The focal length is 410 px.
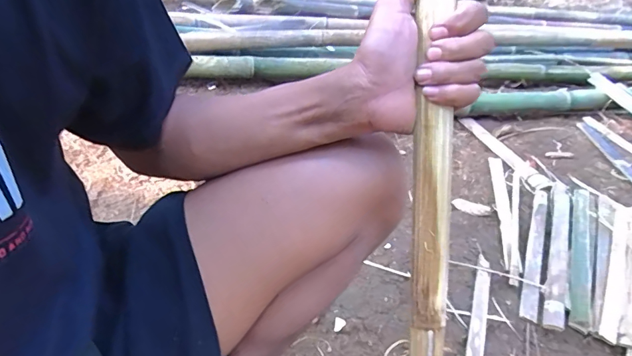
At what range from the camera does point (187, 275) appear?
0.355 m

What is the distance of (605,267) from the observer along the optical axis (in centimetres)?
79.9

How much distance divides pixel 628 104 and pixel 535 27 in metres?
0.873

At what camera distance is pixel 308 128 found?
334 mm

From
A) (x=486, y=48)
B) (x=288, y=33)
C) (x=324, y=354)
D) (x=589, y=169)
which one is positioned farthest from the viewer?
(x=288, y=33)

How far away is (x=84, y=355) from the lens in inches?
12.70

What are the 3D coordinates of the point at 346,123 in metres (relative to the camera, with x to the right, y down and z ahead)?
(0.024, -0.043, 0.320)

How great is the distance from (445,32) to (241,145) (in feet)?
0.611

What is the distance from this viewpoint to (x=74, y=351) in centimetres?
31.7

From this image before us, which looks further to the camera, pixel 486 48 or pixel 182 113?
pixel 182 113

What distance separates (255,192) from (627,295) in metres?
0.777

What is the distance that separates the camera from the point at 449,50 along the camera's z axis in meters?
0.291

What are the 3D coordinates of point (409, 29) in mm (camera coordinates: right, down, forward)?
(67, -107, 297)

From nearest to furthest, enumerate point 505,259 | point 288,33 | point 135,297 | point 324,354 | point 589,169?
point 135,297 < point 324,354 < point 505,259 < point 589,169 < point 288,33

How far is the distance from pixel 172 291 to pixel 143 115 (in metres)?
0.151

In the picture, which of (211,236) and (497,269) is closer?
(211,236)

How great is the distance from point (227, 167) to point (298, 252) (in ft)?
0.331

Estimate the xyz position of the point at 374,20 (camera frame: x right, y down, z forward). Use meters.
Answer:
(0.043, -0.114, 0.298)

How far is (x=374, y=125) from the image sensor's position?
0.315 m

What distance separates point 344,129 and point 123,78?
0.558 feet

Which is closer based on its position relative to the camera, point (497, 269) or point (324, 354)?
point (324, 354)

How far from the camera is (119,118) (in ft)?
1.052

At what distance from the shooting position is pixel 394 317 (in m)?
0.700
